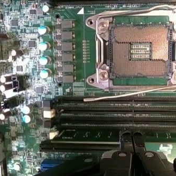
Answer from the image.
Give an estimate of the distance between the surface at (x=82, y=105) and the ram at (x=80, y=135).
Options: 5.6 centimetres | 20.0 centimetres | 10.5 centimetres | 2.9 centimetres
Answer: 2.9 centimetres
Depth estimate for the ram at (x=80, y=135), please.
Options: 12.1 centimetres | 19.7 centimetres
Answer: 19.7 centimetres
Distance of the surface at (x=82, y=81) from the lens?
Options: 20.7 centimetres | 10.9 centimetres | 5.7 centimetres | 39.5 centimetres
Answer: 20.7 centimetres
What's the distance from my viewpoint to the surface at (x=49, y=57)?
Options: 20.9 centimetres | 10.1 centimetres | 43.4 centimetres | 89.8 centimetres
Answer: 20.9 centimetres
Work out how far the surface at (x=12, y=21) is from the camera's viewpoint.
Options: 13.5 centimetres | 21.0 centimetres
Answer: 21.0 centimetres
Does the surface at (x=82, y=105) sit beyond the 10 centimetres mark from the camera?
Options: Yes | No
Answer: Yes
